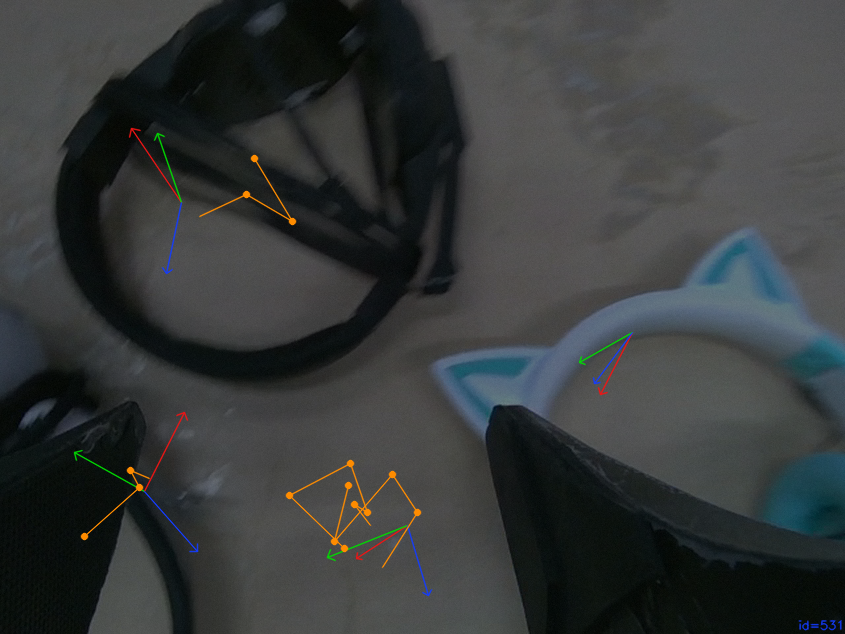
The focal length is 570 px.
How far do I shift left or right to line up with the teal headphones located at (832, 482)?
Right: 199 mm
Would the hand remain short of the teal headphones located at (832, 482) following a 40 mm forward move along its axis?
No
